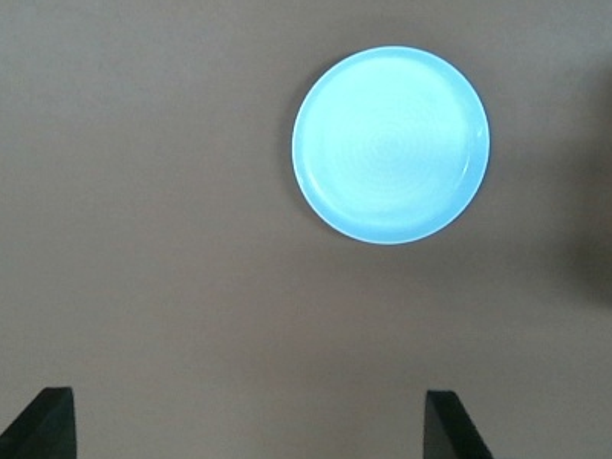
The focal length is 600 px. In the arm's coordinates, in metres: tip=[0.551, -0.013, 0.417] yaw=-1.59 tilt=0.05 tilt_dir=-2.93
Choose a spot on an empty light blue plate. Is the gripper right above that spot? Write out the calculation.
Empty light blue plate: pixel (392, 144)
Spot straight below the gripper: (271, 203)
Gap right in the picture ≈ 0.117 m
Gap up in the picture ≈ 0.056 m
Picture right, in the arm's axes = (cos(yaw), sin(yaw)) = (cos(-1.59), sin(-1.59)) = (-0.019, -1.000)
Picture up, in the arm's axes = (-sin(yaw), cos(yaw)) = (1.000, -0.019)
Move = gap right × picture right + gap up × picture up = 0.117 × (-0.019, -1.000) + 0.056 × (1.000, -0.019) = (0.054, -0.118) m
New position = tip + move = (0.551, -0.013) + (0.054, -0.118) = (0.605, -0.131) m
Distance to move = √(0.054² + (-0.118)²) = 0.130 m
Lined up (within 0.02 m)? 0.130 ≥ 0.02, so no
